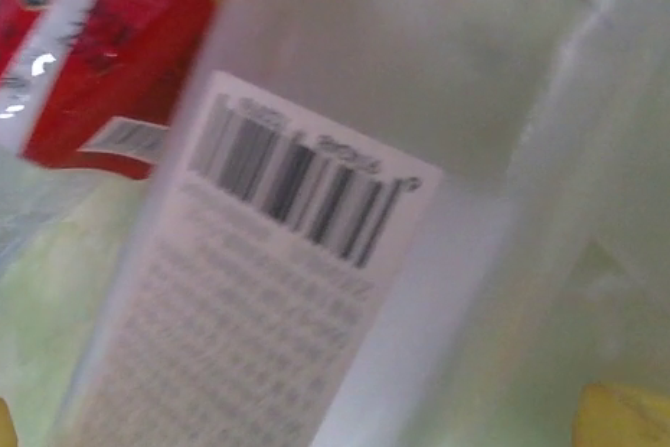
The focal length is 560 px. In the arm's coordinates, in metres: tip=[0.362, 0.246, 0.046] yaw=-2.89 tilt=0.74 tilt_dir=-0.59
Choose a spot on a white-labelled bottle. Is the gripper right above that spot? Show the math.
White-labelled bottle: at (293, 330)
Going straight down, the gripper lands at: (292, 419)
Offset right in the picture ≈ 0.016 m
Offset up in the picture ≈ 0.019 m
Picture right, in the arm's axes = (cos(yaw), sin(yaw)) = (cos(-2.89), sin(-2.89)) = (-0.969, -0.249)
Picture up, in the arm's axes = (-sin(yaw), cos(yaw)) = (0.249, -0.969)
Move = offset right × picture right + offset up × picture up = 0.016 × (-0.969, -0.249) + 0.019 × (0.249, -0.969) = (-0.011, -0.022) m
Goal = tip + move = (0.362, 0.246) + (-0.011, -0.022) = (0.351, 0.224) m
Distance to move = √((-0.011)² + (-0.022)²) = 0.025 m
Lined up (within 0.02 m)? 0.025 ≥ 0.02, so no
